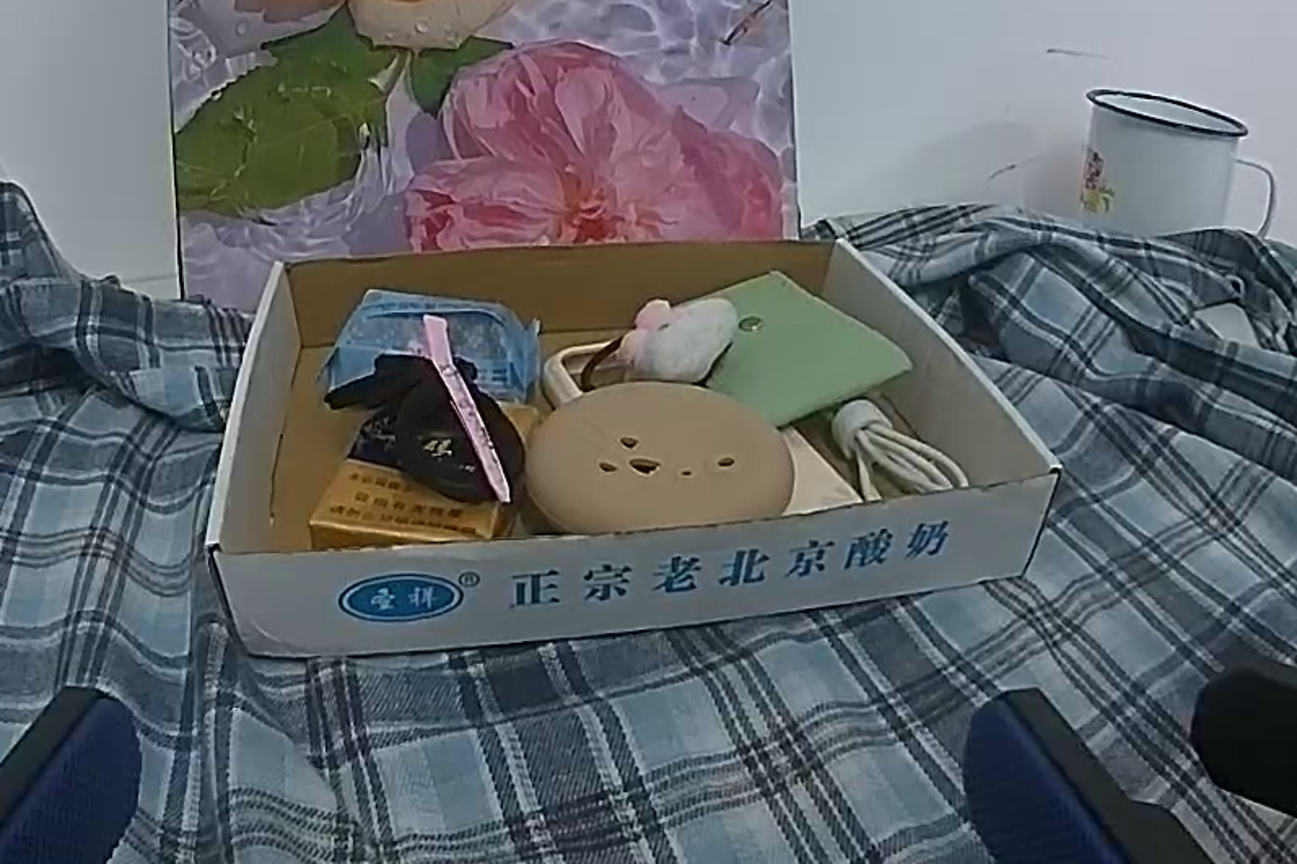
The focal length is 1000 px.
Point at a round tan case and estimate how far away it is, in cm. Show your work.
Location: (632, 458)
Opposite edges: (527, 466), (783, 443)
Span in pixels = sqrt((783 - 527)^2 + (466 - 443)^2) = 257 px
True span: about 8.0 cm
Distance = focal length * true span / span in pixels = 1000 * 8.0 / 257 = 31.1 cm
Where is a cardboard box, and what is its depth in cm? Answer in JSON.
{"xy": [414, 597], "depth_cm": 25.3}
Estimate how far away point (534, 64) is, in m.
0.447
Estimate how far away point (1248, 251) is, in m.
0.469
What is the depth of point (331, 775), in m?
0.229
